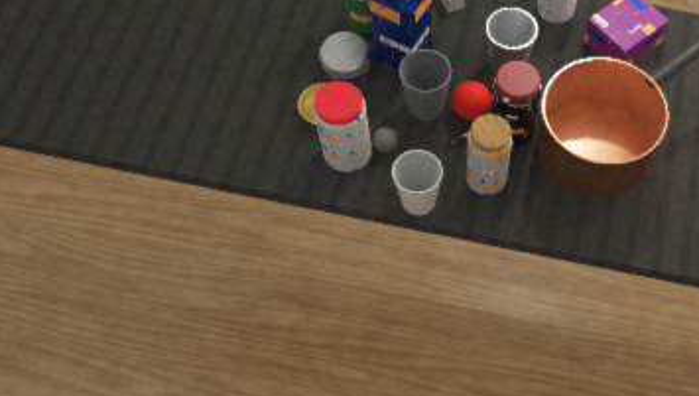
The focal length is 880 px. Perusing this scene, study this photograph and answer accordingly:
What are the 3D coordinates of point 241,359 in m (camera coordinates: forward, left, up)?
(2.297, 0.267, -0.411)

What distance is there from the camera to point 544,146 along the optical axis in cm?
138.3

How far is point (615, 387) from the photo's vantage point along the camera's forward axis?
2.156 meters

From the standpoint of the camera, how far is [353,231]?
2.442 m

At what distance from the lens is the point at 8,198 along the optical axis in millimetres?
2586

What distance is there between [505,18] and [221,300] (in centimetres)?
121.3

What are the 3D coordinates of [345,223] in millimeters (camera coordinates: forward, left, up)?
(2455, 6, -70)

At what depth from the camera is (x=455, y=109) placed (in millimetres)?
1464

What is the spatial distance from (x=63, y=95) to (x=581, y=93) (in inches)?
33.91

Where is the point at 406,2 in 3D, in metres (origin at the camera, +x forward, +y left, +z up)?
(1.374, -0.091, 0.300)

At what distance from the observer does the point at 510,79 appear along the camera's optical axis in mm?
1339

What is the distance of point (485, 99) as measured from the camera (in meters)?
1.443

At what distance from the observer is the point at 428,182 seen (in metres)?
1.409

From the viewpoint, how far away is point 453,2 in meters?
1.580
